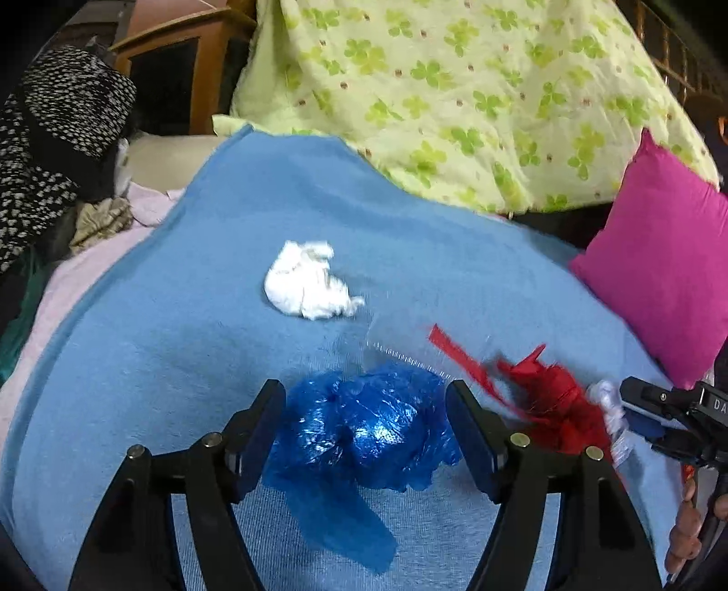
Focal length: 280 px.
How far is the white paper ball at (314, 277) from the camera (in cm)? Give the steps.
Actual size ≈ 6.1 cm
Opposite edges: (313, 320), (316, 242)
Apparent size = √((316 - 313)² + (320 - 242)²) = 78 px
Distance from the camera = focal length × actual size / apparent size = 280 × 6.1 / 78 = 21.9 cm
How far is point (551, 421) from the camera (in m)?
0.153
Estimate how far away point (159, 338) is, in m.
0.172
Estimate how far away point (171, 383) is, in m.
0.150
